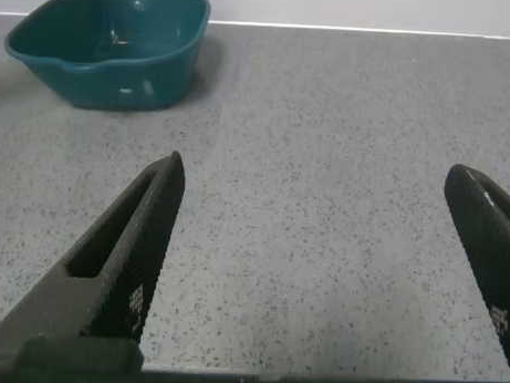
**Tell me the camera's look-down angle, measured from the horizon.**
Around 47°.

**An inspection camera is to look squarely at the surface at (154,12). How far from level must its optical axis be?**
Around 12°.

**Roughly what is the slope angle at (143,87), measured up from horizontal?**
Around 70°.

